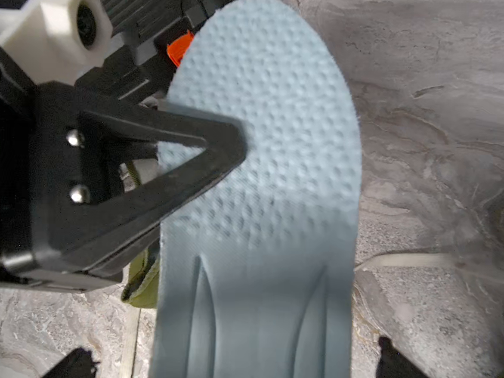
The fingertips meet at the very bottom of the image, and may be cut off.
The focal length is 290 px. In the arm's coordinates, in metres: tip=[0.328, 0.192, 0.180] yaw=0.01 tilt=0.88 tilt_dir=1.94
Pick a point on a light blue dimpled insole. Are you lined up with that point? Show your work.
Light blue dimpled insole: at (253, 311)
Spot straight below the gripper: (317, 334)
Offset right in the image: about 0.002 m
Offset up in the image: about 0.016 m
Image right, in the arm's axes = (cos(yaw), sin(yaw)) = (cos(0.01), sin(0.01)) = (1.000, 0.010)
Image up, in the arm's axes = (-sin(yaw), cos(yaw)) = (-0.010, 1.000)
Move = offset right * image right + offset up * image up = 0.002 * (1.000, 0.010) + 0.016 * (-0.010, 1.000) = (0.002, 0.016) m
Goal = tip + move = (0.328, 0.192) + (0.002, 0.016) = (0.330, 0.208) m
Distance to move = sqrt(0.002^2 + 0.016^2) = 0.016 m
Lined up (within 0.02 m)? 0.016 < 0.02, so yes
